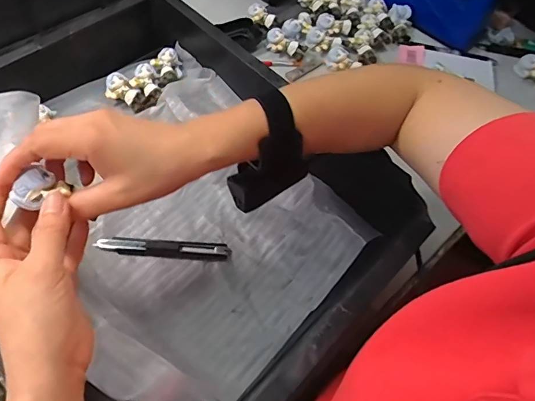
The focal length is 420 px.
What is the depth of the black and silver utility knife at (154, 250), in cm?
45.0
